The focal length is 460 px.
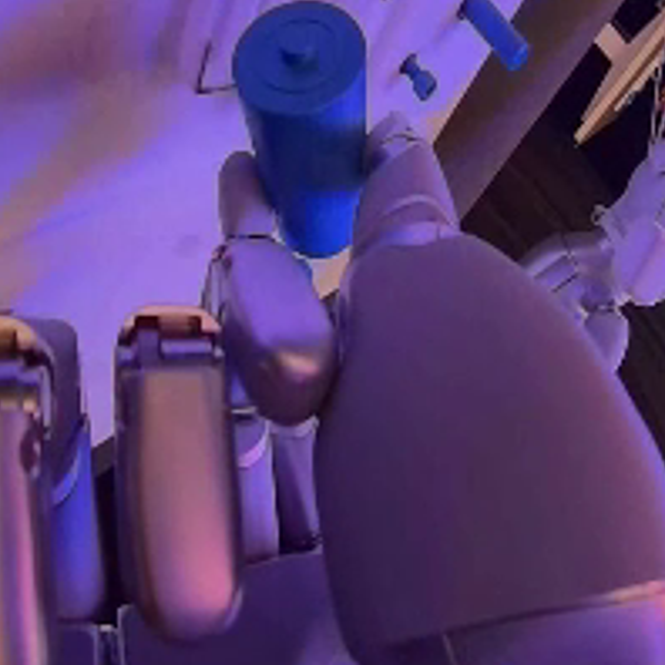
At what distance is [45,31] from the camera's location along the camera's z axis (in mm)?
98

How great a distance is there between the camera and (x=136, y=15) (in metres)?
0.116

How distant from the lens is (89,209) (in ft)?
0.532

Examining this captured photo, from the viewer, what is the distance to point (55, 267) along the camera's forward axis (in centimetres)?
17.0

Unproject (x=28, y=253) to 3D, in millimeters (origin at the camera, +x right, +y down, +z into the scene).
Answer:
(-118, -22, 152)

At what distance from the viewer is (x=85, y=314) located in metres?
0.209

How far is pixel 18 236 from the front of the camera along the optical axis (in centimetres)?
14.3

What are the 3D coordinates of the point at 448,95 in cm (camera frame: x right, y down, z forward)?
(9.2, -15.0, 33.2)

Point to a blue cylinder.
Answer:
(303, 122)

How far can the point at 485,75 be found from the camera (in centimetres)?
36.2

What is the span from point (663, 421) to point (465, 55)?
73.52 inches

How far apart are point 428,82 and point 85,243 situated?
18.6 cm

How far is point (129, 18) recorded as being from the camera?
0.378 feet

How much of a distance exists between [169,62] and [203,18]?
0.056ft
